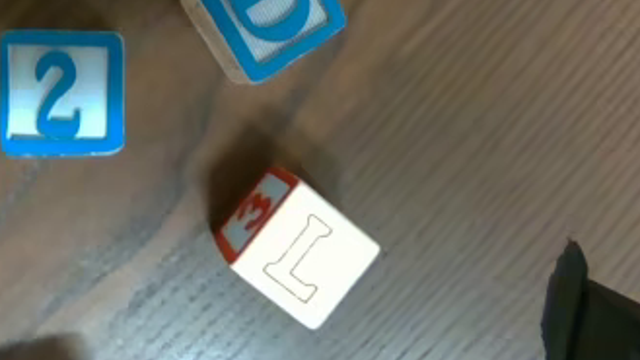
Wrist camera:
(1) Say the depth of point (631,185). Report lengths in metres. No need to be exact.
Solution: 0.24
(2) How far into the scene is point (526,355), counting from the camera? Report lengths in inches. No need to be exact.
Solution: 9
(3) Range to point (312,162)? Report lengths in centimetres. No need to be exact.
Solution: 20
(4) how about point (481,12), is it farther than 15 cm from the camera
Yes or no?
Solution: Yes
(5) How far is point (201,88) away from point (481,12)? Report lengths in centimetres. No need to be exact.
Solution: 10
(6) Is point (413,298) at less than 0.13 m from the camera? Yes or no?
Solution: No
